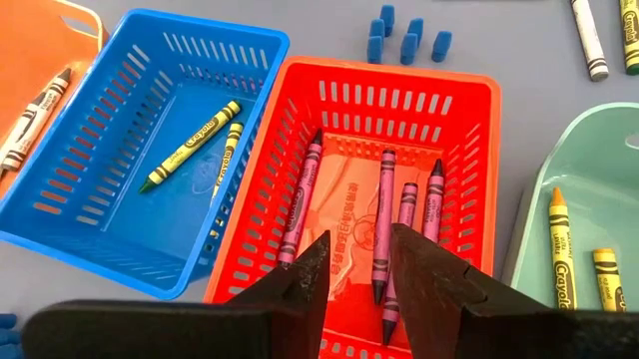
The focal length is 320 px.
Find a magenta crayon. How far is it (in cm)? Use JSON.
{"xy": [386, 174], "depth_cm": 19.6}
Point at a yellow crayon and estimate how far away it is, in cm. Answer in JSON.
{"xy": [232, 109], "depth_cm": 22.7}
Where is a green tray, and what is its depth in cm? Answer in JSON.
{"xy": [591, 165], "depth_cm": 17.6}
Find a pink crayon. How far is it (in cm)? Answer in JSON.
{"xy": [435, 180], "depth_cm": 19.0}
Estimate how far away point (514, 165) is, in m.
0.200
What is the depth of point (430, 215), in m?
0.183
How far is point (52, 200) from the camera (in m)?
0.180
